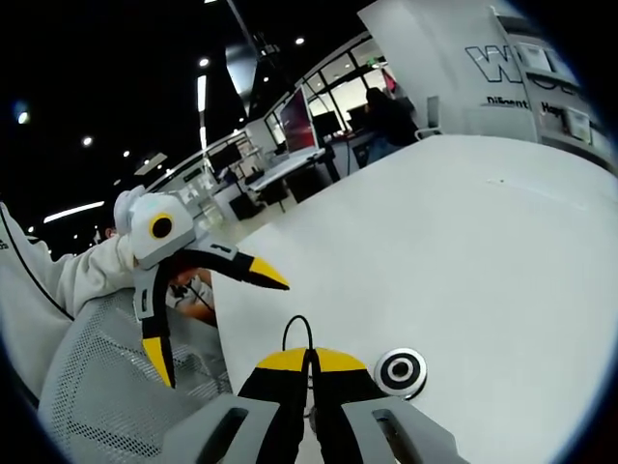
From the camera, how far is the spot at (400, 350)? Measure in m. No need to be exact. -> 0.14 m
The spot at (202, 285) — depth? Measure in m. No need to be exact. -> 0.76 m
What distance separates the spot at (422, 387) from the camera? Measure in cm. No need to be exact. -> 11 cm
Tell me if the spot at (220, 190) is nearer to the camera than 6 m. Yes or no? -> yes
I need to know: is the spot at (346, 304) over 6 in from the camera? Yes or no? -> yes
